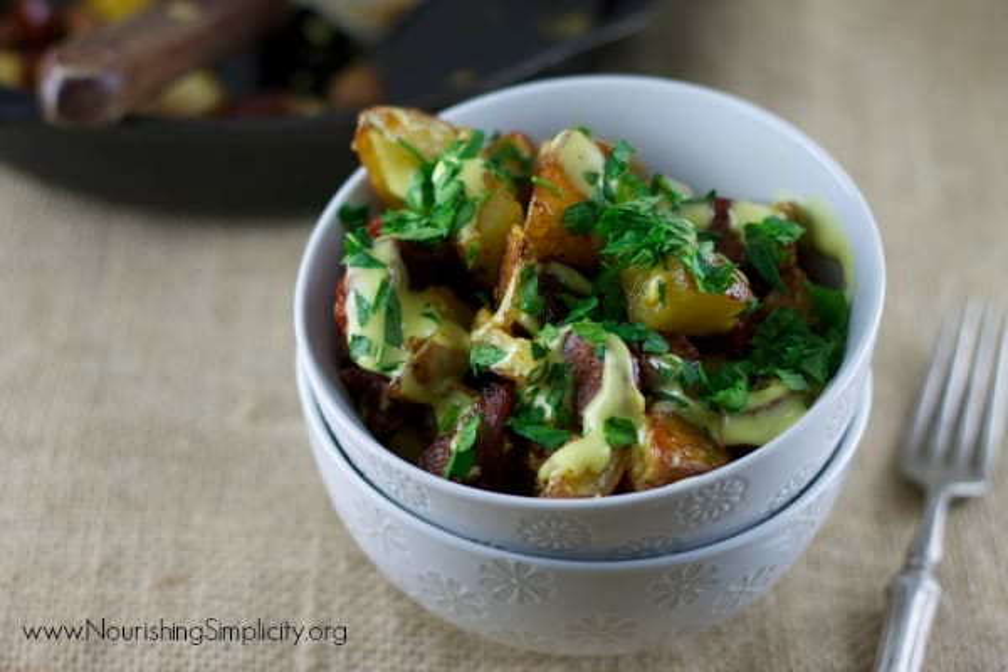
1. Check whether the width of the bowl rim seen at (627, 498) is under 8 centimeters.
A. No
B. Yes
A
2. Please compare the fork tine seen at (976, 390) and the golden brown potato seen at (561, 197) and say which is nearer to the camera.
A. the fork tine
B. the golden brown potato
B
3. What's the distance to the bowl rim seen at (627, 498) from the camera position?
A. 18.1 centimeters
B. 37.0 centimeters
C. 75.7 centimeters
B
